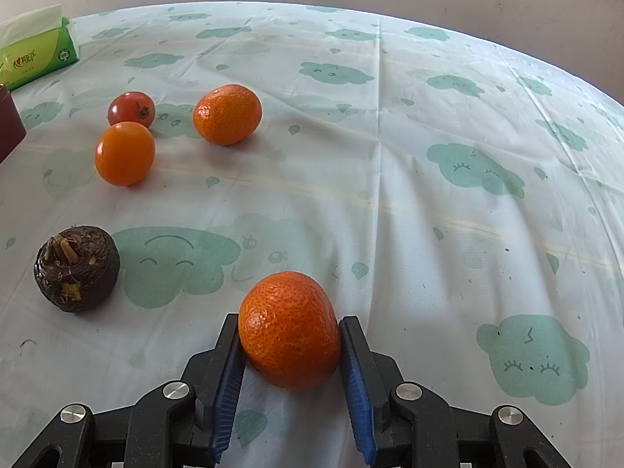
Is the pixel column number of the green tissue pack higher than that of the image's centre column?
A. no
B. yes
A

From the camera's viewpoint, would 'go left of the green tissue pack' be a good hint for finding the orange at <286, 317>?
A. no
B. yes
A

Which of the red cherry tomato at <130, 107> or the orange at <286, 317> would a ball rolled straight from the camera at constant speed hit first, if aimed at each in turn?
A. the orange
B. the red cherry tomato
A

Suppose the red cherry tomato at <130, 107> gets carried past the orange at <286, 317> to its far side. Would it go left or right across the image?
A. right
B. left
A

Which of the green tissue pack or the orange at <286, 317> leaves more empty space between itself and the top of the image?
A. the orange
B. the green tissue pack
A

